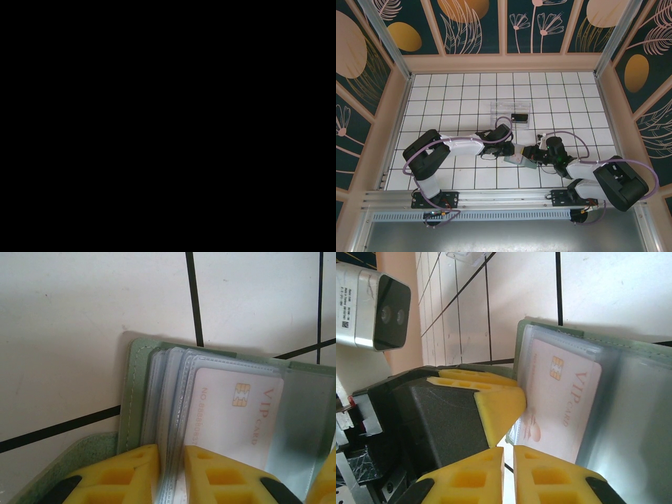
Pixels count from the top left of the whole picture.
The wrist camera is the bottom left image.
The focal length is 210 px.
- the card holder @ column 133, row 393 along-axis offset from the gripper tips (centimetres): 0.5
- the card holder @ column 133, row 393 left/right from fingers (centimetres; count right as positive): -1.5
